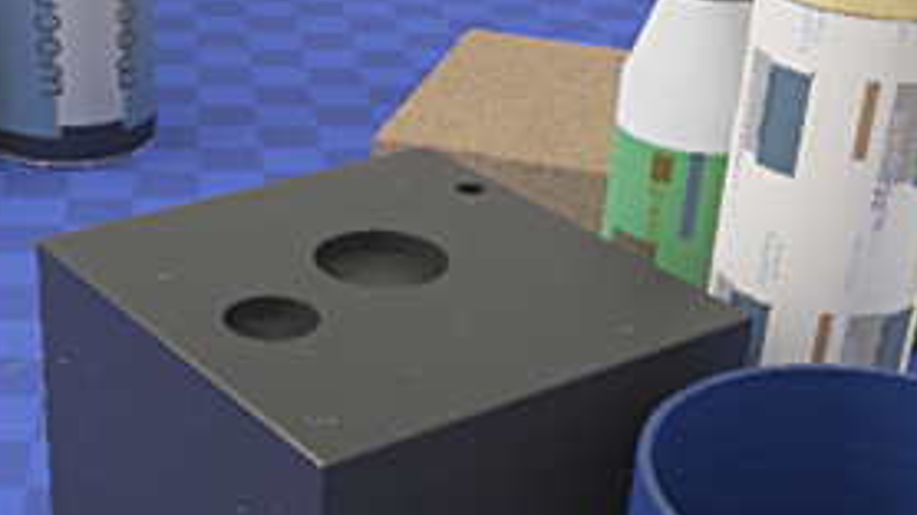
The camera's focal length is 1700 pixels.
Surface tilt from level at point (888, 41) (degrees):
90
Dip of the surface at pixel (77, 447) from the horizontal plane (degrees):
90
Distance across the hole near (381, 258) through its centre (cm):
3.1
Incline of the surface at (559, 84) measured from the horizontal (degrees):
0
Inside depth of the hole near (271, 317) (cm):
0.5
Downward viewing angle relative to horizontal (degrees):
25
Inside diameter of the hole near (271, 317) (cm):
2.1
